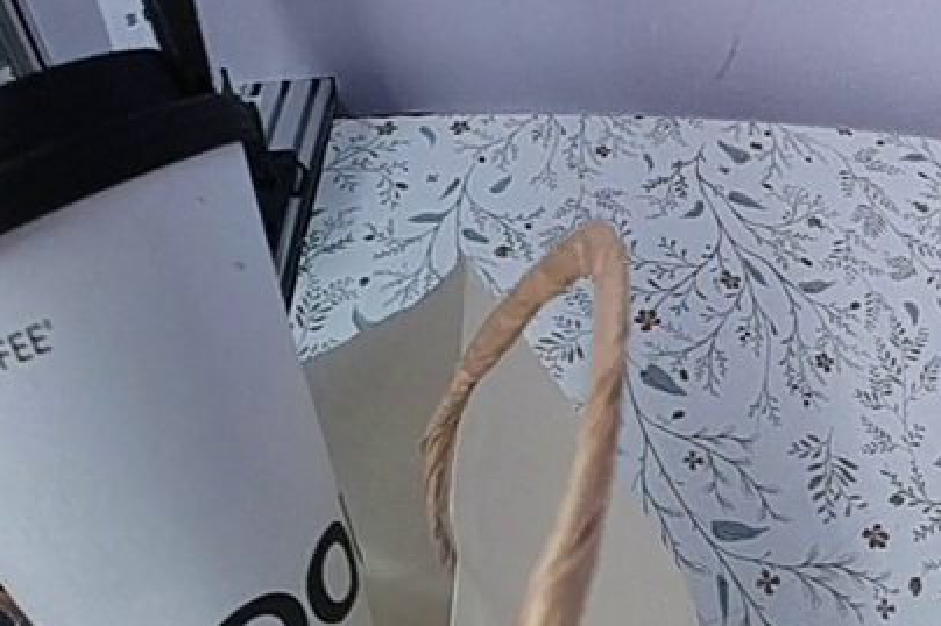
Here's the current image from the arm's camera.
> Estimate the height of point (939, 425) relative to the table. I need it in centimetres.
Relative to the table, the height of point (939, 425) is 0.0 cm.
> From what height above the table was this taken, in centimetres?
The camera is 41.3 cm above the table.
